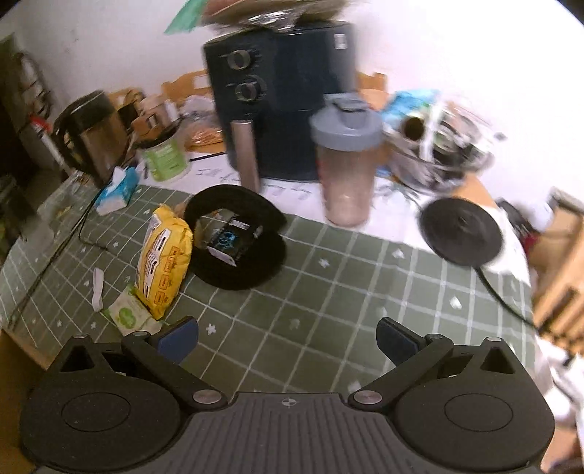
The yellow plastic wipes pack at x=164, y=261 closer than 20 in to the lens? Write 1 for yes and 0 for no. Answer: 1
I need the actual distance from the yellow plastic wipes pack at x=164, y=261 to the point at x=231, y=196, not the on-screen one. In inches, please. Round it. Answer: 5 in.
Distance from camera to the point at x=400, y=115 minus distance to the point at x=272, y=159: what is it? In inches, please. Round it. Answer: -4 in.
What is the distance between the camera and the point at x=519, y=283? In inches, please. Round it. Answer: 12 in.
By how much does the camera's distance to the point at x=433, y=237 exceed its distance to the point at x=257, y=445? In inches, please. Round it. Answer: 13 in.
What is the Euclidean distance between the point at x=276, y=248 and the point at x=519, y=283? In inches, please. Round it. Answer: 15 in.
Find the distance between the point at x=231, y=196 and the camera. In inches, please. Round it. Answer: 13 in.
